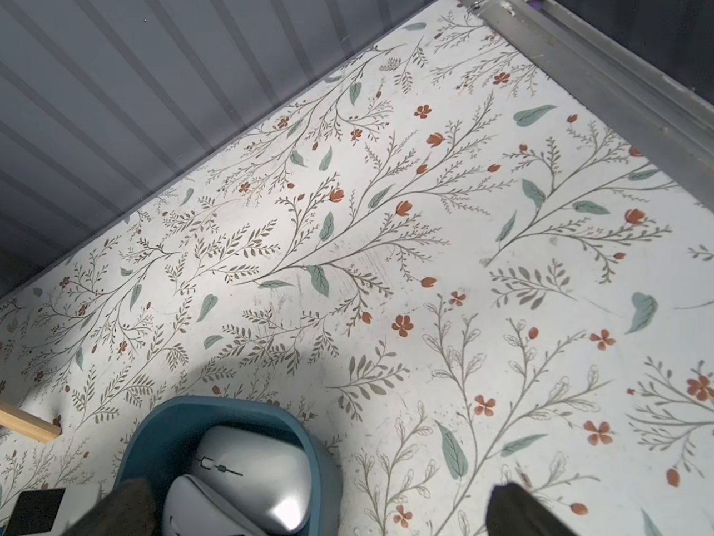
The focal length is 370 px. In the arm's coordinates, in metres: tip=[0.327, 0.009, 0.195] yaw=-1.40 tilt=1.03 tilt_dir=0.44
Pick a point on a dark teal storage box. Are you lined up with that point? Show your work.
Dark teal storage box: pixel (158, 453)
Going straight down, the gripper lands at: (438, 510)
Error right in the image ≈ -0.205 m
Error up in the image ≈ 0.034 m
Image right, in the arm's axes = (cos(yaw), sin(yaw)) = (cos(-1.40), sin(-1.40)) = (0.170, -0.985)
Image up, in the arm's axes = (-sin(yaw), cos(yaw)) = (0.985, 0.170)
Move = error right × image right + error up × image up = -0.205 × (0.170, -0.985) + 0.034 × (0.985, 0.170) = (-0.001, 0.208) m
Target = tip + move = (0.327, 0.009) + (-0.001, 0.208) = (0.326, 0.217) m
Length of the move = √((-0.001)² + 0.208²) = 0.208 m
Lined up (within 0.02 m)? 0.208 ≥ 0.02, so no
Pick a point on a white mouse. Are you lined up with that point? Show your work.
White mouse: pixel (247, 465)
Going straight down, the gripper lands at: (438, 510)
Error right in the image ≈ -0.131 m
Error up in the image ≈ 0.026 m
Image right, in the arm's axes = (cos(yaw), sin(yaw)) = (cos(-1.40), sin(-1.40)) = (0.170, -0.985)
Image up, in the arm's axes = (-sin(yaw), cos(yaw)) = (0.985, 0.170)
Move = error right × image right + error up × image up = -0.131 × (0.170, -0.985) + 0.026 × (0.985, 0.170) = (0.003, 0.133) m
Target = tip + move = (0.327, 0.009) + (0.003, 0.133) = (0.330, 0.142) m
Length of the move = √(0.003² + 0.133²) = 0.133 m
Lined up (within 0.02 m)? 0.133 ≥ 0.02, so no
